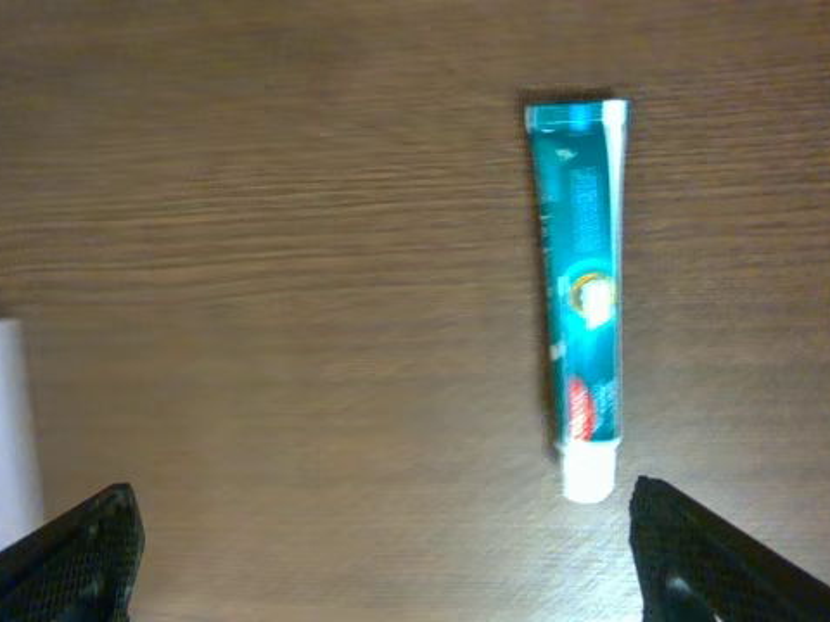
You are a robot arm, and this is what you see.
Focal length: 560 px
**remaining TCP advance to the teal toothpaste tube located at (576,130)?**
About 13.9 cm

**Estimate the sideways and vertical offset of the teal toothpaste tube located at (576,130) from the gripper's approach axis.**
7.3 cm to the right and 4.6 cm up

